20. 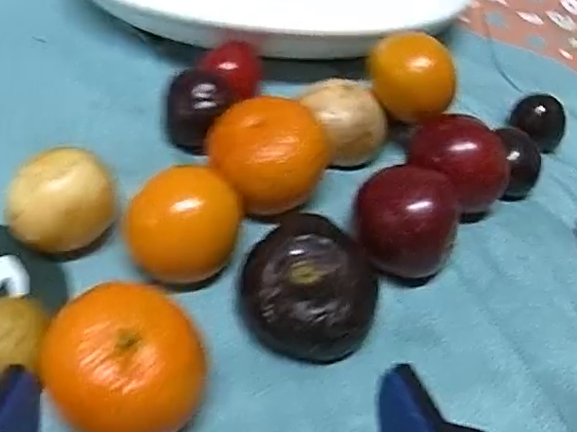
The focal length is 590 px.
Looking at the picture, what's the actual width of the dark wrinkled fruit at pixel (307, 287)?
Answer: around 4.6 centimetres
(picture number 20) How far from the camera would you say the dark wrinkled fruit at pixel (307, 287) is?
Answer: around 17.5 centimetres
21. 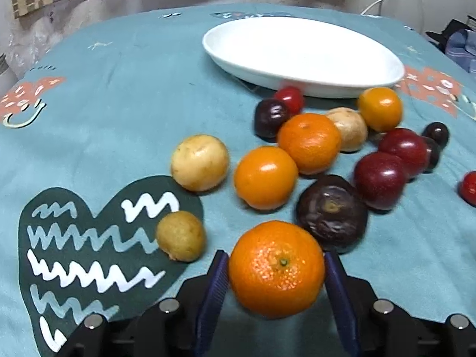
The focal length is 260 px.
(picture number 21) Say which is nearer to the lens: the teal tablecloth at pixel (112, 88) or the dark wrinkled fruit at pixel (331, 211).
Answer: the dark wrinkled fruit
